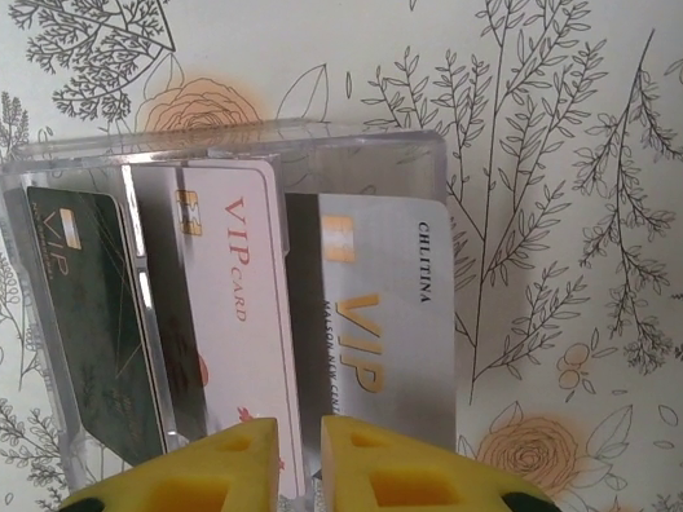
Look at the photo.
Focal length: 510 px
Operator: Find how much the thin credit card at [82, 245] is above or below the end effector axis, per the wrist camera.
Robot: up: 0.015 metres
Operator: If the gripper moves 0.09 metres in the direction it points, is it still short of the thin credit card at [82, 245], or not?
A: Yes B: No
Robot: B: No
Operator: On which side, left or right, of the fingers is the thin credit card at [82, 245]?
A: right B: left
Robot: B: left
